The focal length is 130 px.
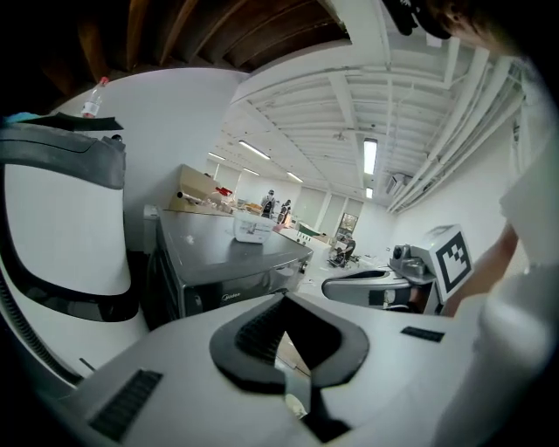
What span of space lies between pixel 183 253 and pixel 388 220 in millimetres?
5229

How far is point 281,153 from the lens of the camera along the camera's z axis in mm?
3775

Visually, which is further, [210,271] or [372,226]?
[372,226]

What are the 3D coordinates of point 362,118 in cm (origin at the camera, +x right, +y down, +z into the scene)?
(114.3, -153.6, 137.8)

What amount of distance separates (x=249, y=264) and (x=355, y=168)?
12.146ft

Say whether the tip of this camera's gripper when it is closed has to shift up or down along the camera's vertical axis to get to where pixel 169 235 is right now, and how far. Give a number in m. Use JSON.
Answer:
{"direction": "up", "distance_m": 0.029}

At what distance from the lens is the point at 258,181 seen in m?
5.234

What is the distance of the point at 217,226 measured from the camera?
1.756 ft

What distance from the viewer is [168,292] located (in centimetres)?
27.6

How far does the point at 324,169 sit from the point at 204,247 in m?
4.391

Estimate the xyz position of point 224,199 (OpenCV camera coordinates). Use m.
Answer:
(-0.486, -0.231, 1.051)

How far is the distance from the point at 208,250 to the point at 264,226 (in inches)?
8.58

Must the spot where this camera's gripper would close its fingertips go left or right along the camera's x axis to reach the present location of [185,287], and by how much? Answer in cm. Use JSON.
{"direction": "left", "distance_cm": 17.5}

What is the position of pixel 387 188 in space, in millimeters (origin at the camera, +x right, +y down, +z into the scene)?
(2817, -1038, 2914)

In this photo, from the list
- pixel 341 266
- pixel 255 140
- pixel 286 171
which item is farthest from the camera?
pixel 286 171

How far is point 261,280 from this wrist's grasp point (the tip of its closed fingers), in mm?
249

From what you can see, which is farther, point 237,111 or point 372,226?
point 372,226

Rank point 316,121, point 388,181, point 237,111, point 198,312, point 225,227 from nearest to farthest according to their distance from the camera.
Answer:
point 198,312
point 225,227
point 316,121
point 237,111
point 388,181

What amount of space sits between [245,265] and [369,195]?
470.8cm

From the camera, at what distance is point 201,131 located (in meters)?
1.137

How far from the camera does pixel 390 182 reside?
2.537 m

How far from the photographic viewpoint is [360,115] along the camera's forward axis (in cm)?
134.9

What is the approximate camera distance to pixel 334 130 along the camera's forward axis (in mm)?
1775

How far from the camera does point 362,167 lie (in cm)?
252.3

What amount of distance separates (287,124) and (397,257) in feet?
9.839

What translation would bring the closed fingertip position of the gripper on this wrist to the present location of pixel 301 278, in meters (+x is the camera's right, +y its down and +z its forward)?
(0.086, 0.191, 0.483)

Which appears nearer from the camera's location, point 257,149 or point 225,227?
point 225,227
